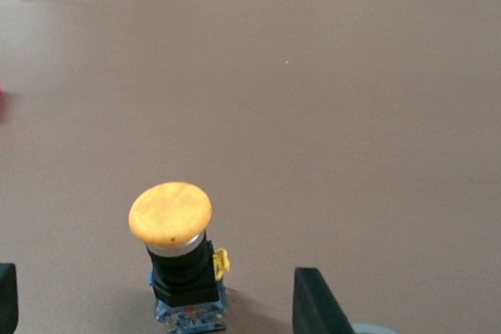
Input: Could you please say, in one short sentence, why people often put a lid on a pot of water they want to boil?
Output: A lid keeps the heat in, so the water boils sooner.
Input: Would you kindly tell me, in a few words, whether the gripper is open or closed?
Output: The gripper is open.
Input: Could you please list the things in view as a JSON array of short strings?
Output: ["yellow push button with a black body and blue base", "two dark gripper fingers", "brownish-grey surface", "part of a red object at the left edge", "part of a pale object at the bottom edge"]
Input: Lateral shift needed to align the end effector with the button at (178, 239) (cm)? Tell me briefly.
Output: I'd say 0.7 centimetres right.
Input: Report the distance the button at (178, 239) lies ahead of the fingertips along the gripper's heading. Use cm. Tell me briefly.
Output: Around 3.6 centimetres forward.
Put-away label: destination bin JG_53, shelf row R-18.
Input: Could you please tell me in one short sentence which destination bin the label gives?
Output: The destination bin is JG_53.
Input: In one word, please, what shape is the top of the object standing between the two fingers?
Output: Round
